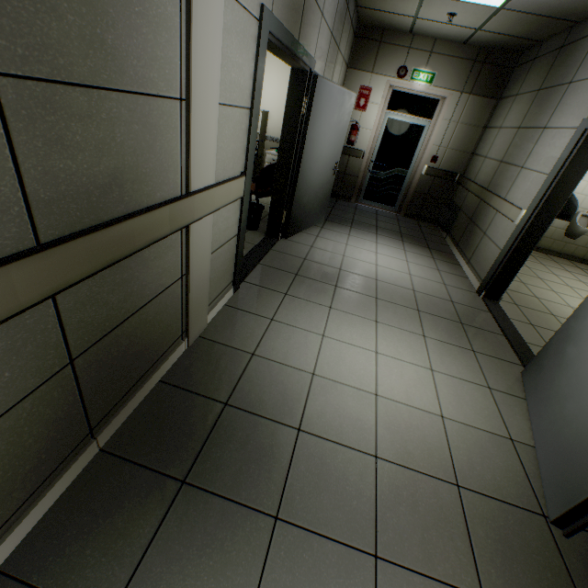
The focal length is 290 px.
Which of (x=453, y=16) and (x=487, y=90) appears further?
(x=487, y=90)

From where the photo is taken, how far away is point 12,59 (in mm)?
738

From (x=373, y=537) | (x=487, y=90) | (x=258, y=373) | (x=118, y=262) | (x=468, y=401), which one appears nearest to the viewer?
(x=118, y=262)

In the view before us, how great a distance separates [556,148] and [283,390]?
4.20 meters

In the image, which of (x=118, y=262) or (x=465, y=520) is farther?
(x=465, y=520)

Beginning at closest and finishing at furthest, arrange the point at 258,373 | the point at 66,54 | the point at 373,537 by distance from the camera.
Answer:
the point at 66,54 → the point at 373,537 → the point at 258,373

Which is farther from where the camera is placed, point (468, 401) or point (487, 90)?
point (487, 90)

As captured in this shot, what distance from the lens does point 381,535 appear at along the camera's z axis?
148 centimetres

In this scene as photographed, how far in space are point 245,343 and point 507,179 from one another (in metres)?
4.60

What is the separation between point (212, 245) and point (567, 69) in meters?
5.00

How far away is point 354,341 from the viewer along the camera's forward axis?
2736mm

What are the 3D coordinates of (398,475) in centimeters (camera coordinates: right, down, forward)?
(62, 108, 175)

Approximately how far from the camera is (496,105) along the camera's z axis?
5.69m

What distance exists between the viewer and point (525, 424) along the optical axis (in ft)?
7.49

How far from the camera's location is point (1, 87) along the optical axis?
2.41 ft

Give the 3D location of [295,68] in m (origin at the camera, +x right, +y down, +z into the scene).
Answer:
(0.02, -2.55, 3.32)

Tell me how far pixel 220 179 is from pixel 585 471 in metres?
2.75

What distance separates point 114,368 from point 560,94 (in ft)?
18.4

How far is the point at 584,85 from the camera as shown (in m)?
3.29

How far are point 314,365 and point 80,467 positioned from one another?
156 centimetres

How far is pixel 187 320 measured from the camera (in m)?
2.13

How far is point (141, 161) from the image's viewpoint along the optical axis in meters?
1.26

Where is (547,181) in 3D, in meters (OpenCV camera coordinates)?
(2.91, -1.30, 3.38)
